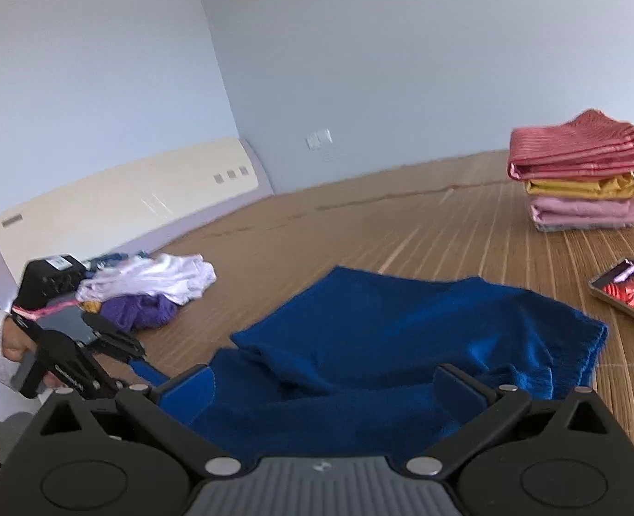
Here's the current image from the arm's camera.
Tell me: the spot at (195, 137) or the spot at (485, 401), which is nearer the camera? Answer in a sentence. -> In the comparison between the spot at (195, 137) and the spot at (485, 401), the closer to the camera is the spot at (485, 401).
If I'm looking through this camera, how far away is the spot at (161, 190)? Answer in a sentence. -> The spot at (161, 190) lies at roughly 1.79 m from the camera.
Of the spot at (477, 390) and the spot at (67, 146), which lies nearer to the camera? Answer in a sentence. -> When the spot at (477, 390) and the spot at (67, 146) are compared by distance to the camera, the closer is the spot at (477, 390).
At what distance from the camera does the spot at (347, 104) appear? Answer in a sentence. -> The distance from the camera to the spot at (347, 104) comes out to 1.90 m.
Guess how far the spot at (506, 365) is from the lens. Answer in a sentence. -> The z-distance from the camera to the spot at (506, 365) is 0.21 m.
